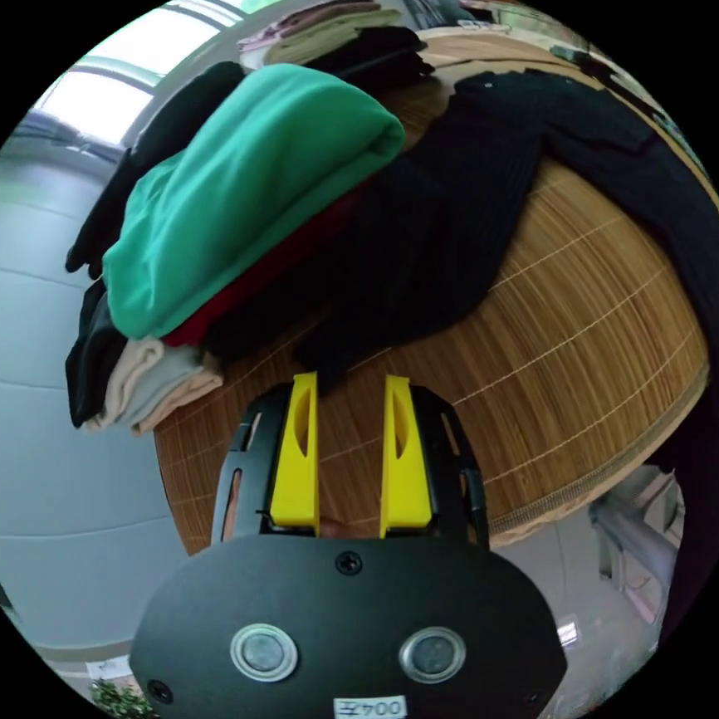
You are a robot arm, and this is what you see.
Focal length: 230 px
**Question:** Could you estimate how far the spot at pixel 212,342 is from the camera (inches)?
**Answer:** Looks like 10.9 inches.

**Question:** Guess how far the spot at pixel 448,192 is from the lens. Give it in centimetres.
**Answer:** It's 26.7 centimetres away.

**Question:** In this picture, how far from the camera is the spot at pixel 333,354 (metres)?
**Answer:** 0.282 metres.

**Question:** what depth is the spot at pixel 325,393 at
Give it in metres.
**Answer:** Close to 0.267 metres.

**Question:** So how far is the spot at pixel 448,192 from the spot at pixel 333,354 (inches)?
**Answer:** Looks like 10.8 inches.

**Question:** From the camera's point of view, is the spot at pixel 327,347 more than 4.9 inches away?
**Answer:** Yes.

